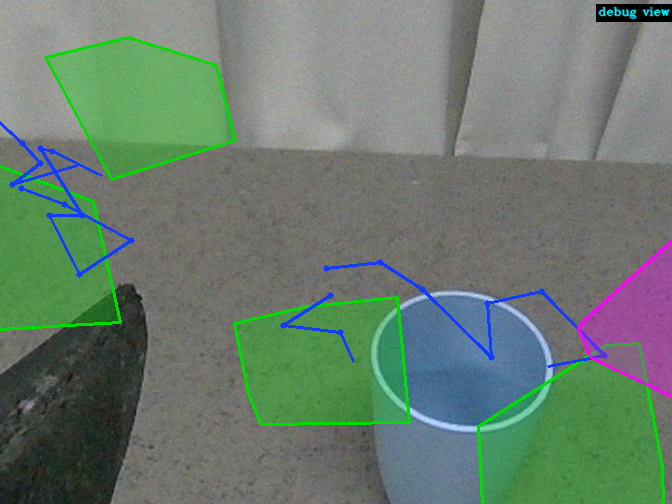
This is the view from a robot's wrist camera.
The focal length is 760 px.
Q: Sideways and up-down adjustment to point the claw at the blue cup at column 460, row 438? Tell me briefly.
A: Roughly 21 mm to the right and 170 mm down.
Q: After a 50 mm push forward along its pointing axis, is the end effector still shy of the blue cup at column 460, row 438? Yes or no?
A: yes
